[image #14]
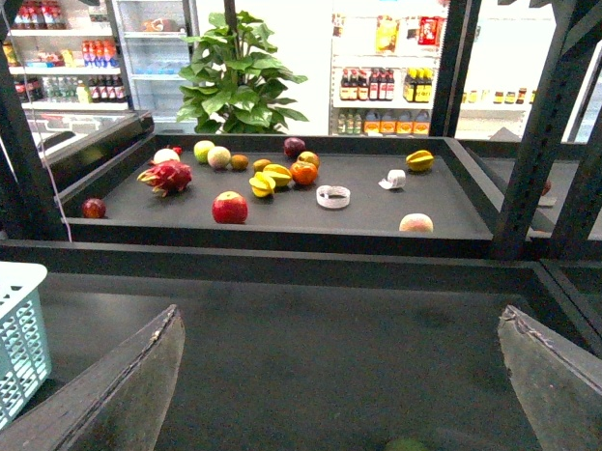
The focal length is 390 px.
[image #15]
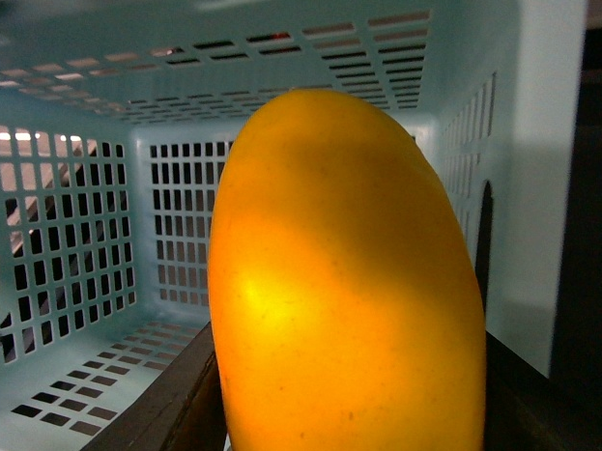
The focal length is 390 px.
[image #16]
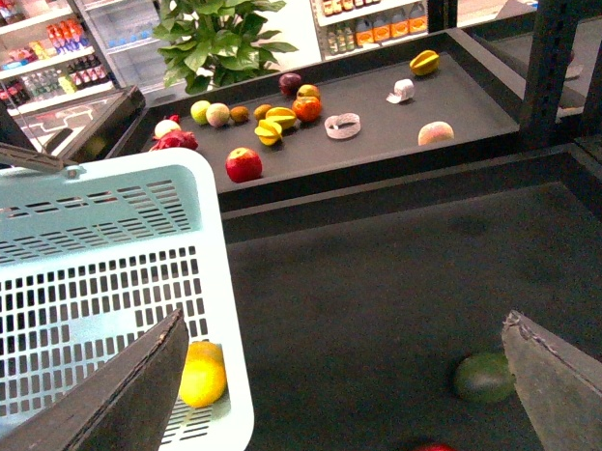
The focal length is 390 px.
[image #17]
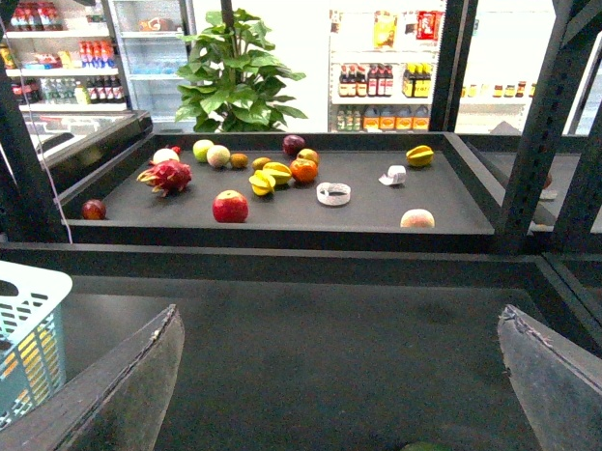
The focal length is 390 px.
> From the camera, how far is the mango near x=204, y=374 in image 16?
around 42.2 cm
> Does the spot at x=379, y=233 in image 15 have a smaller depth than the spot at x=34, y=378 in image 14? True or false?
true
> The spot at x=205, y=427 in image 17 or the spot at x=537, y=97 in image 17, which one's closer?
the spot at x=205, y=427 in image 17
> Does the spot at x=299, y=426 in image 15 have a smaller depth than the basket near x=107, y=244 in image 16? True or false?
true
